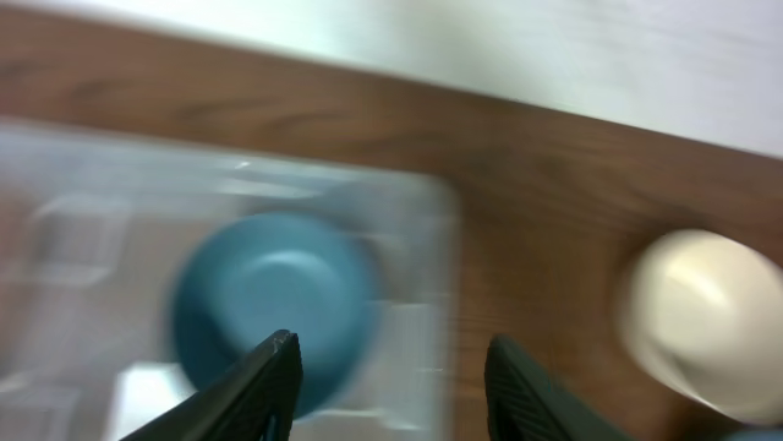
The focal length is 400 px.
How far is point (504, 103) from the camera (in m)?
0.490
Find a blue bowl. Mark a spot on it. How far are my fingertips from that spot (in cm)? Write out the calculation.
Where the fingertips would meet: pixel (387, 364), depth ≈ 9.5 cm
Blue bowl: pixel (278, 275), depth ≈ 37.1 cm
Forward = object depth − fingertip depth = 37.1 − 9.5 = 27.6 cm
Right of the fingertips ≈ -10.2 cm
Down from the fingertips ≈ 1.8 cm
Total distance = √(forward² + right² + down²) = √(27.6² + (-10.2)² + 1.8²) = 29.5 cm
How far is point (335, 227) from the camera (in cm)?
42.2
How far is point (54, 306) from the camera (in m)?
0.366
